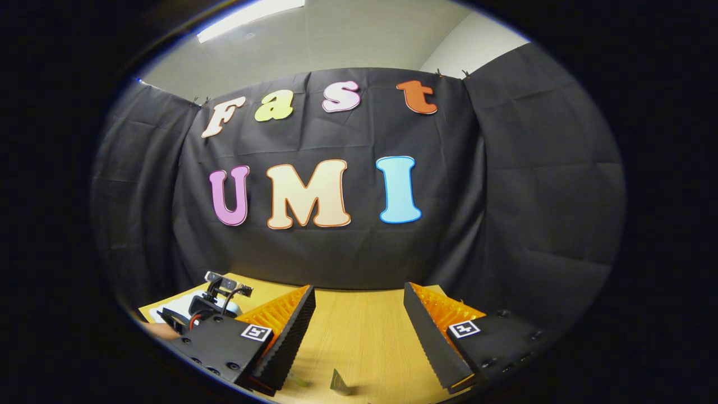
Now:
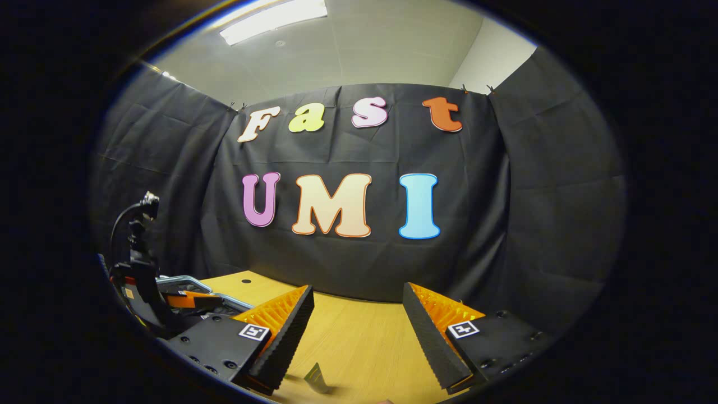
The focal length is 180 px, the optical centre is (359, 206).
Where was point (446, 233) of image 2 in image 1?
[427, 214]
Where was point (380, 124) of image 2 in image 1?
[352, 108]
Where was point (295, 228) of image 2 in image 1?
[271, 223]
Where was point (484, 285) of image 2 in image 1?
[469, 265]
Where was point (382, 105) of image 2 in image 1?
[355, 89]
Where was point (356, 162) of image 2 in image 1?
[329, 148]
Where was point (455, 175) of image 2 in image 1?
[432, 156]
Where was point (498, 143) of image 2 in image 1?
[474, 125]
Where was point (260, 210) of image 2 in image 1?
[232, 207]
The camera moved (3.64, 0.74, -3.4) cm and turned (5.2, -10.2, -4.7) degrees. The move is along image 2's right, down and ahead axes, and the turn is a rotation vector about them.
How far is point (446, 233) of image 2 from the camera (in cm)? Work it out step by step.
In image 1: (427, 214)
Lens distortion: too large to triangulate
Depth ≈ 65.9 cm
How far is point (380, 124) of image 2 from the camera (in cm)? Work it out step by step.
In image 1: (352, 108)
Lens distortion: too large to triangulate
Depth ≈ 77.5 cm
